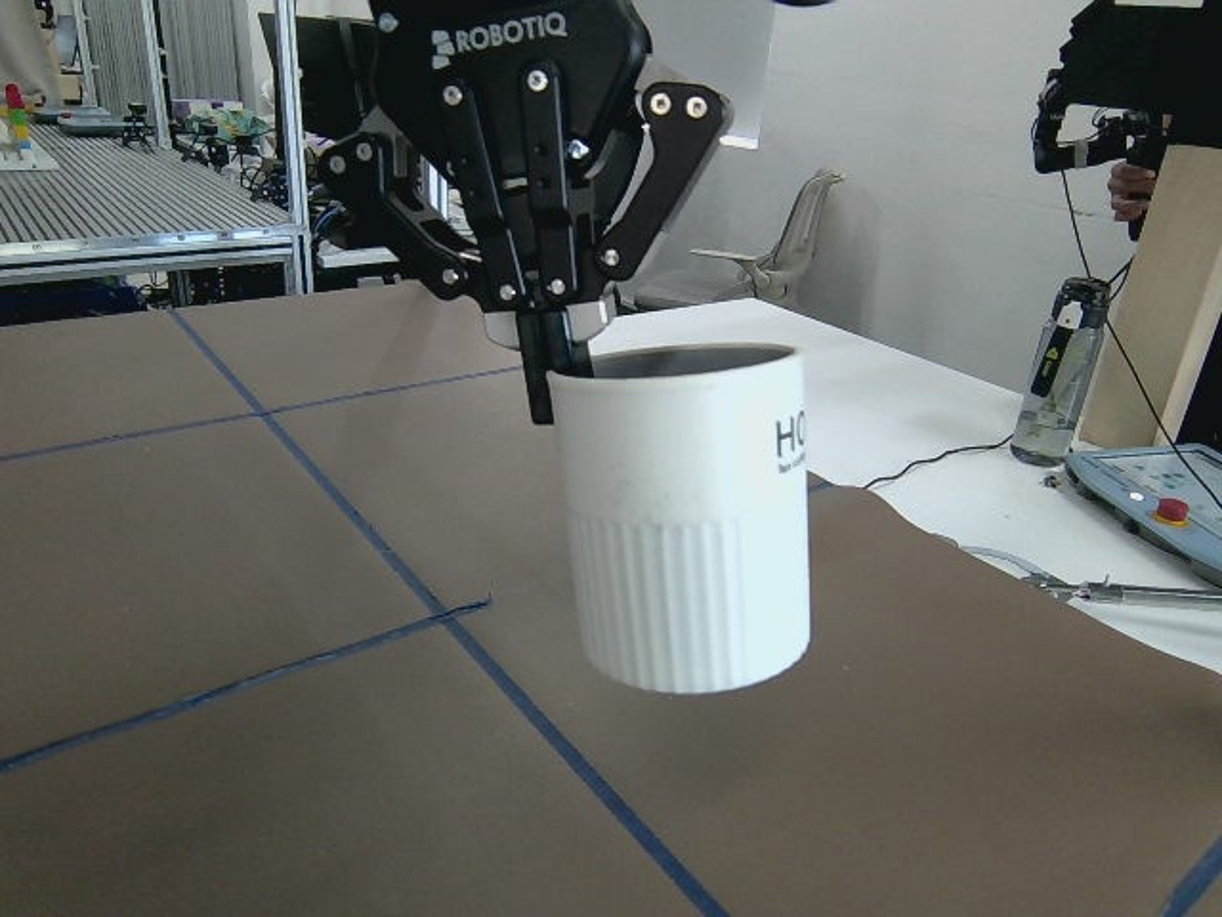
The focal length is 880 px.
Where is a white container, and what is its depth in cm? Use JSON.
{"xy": [680, 438], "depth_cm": 25.7}
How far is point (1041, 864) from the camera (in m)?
0.448
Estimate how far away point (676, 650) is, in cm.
27.7
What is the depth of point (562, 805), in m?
0.463
